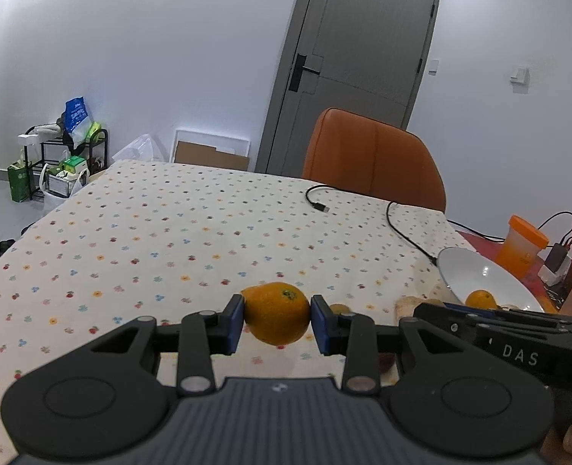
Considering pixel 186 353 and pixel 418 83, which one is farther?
pixel 418 83

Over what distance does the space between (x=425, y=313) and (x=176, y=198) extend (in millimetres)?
321

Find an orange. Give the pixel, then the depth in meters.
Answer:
[277, 312], 0.129 meters

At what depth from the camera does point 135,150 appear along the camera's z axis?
1320 mm

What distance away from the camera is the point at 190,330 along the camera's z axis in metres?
0.086

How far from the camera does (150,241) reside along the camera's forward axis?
10.40 inches

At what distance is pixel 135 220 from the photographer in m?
0.288

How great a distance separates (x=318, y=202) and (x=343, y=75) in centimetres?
133.4

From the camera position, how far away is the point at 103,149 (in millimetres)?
1439

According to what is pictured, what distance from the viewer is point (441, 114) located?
1.271m

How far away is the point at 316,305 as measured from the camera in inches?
5.00

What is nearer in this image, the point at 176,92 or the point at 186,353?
the point at 186,353

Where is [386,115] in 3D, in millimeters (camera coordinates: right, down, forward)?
(623, -718, 1561)

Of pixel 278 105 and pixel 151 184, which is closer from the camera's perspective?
pixel 151 184

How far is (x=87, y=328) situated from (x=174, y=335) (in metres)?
0.127

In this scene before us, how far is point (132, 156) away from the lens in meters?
1.325

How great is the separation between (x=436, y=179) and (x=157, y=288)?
74.5 cm

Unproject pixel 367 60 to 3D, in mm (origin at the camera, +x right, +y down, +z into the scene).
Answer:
(480, -1002, 1385)
